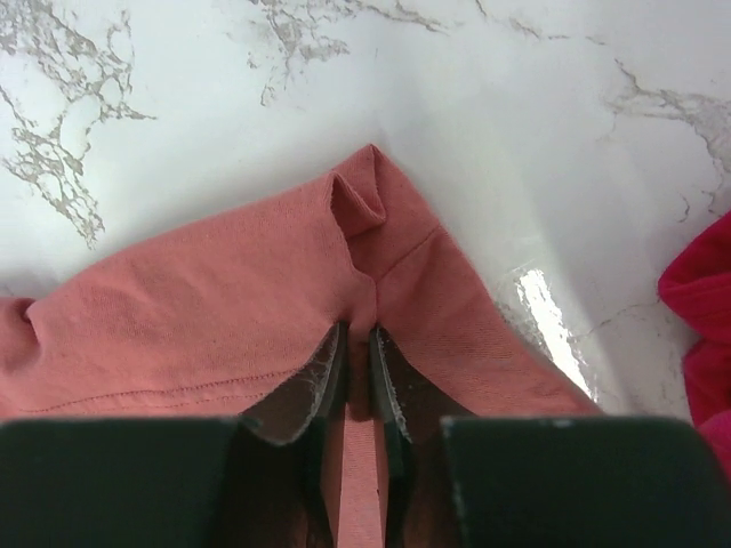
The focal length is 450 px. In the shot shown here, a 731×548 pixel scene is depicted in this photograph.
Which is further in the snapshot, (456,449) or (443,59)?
(443,59)

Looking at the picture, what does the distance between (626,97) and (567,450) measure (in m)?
0.129

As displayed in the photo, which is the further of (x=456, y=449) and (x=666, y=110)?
(x=666, y=110)

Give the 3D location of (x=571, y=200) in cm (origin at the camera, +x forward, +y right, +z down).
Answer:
(13.4, 6.3, -2.3)

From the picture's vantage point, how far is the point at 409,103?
0.139 m

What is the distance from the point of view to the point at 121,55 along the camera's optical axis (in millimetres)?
154

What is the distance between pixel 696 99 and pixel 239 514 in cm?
15.1

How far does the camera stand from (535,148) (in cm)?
13.4

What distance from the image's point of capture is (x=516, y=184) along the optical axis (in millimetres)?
137

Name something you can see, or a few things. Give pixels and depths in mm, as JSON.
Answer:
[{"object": "salmon-red t-shirt", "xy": [171, 308], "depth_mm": 149}]

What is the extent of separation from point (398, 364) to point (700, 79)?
115mm

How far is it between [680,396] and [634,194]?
0.065 meters

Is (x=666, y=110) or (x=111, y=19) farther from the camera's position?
(x=111, y=19)

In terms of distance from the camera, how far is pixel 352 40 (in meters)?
0.139

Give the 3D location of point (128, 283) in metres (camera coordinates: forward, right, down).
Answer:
(0.147, -0.078, 0.003)

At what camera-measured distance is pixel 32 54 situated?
161 mm

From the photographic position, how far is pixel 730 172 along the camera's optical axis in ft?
0.410

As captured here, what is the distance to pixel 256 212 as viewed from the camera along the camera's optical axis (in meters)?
0.133
